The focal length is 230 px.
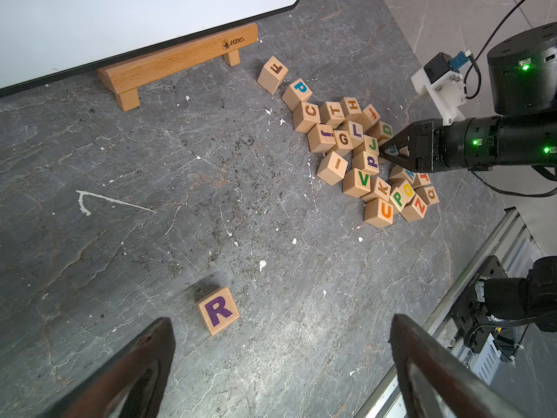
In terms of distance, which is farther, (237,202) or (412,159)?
(412,159)

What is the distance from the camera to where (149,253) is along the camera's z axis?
0.235 m

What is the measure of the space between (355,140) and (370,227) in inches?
5.21

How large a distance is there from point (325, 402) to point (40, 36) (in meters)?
0.412

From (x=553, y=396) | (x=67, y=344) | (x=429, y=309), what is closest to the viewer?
(x=67, y=344)

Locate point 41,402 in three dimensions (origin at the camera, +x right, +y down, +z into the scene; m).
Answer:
(-0.177, 0.135, 0.183)

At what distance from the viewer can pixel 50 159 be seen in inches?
8.69

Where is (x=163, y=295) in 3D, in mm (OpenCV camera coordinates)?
(-111, 78, 231)

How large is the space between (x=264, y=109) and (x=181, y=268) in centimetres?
23.1

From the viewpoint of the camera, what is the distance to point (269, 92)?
35.2cm

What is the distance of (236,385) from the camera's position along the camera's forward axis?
0.238m

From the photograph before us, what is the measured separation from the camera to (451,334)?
1.240 feet

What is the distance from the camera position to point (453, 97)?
0.306m

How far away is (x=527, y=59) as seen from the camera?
0.203 meters

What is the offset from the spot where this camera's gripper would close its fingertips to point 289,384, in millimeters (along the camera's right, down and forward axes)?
(11, 129, 161)

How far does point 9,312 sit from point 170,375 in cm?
13.3

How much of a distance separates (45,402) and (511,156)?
0.483 metres

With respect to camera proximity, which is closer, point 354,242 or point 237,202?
point 237,202

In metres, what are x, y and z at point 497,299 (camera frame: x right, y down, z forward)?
(0.371, 0.143, 0.395)

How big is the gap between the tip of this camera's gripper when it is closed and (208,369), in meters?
0.180

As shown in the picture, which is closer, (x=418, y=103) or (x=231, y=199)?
(x=231, y=199)

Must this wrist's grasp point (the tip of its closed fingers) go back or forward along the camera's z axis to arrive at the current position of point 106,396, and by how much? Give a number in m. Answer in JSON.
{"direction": "back", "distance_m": 0.029}

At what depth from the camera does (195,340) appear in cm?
23.3

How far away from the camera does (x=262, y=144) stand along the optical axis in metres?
0.324

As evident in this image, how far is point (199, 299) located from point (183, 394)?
0.248 feet

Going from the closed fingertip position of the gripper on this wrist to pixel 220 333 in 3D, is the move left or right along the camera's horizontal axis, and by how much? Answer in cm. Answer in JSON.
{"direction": "left", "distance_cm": 6.0}

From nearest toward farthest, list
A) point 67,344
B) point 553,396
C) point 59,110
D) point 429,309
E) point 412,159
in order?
point 67,344 → point 59,110 → point 412,159 → point 429,309 → point 553,396
